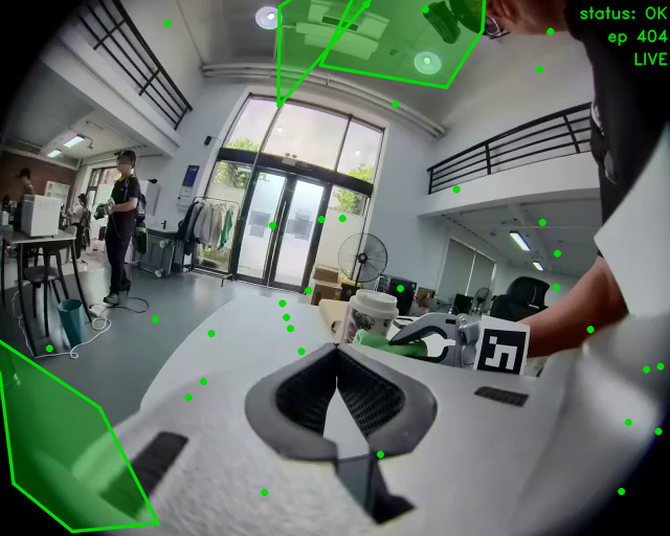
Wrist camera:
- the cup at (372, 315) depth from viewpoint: 0.24 m
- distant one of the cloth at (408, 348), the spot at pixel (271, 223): The spot at pixel (271, 223)
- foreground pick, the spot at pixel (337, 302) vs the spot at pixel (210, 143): The spot at pixel (337, 302)
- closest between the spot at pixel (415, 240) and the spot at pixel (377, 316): The spot at pixel (377, 316)
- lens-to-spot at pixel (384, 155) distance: 3.09 m
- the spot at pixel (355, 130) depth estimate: 3.15 m
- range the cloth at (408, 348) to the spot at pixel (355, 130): 4.57 m
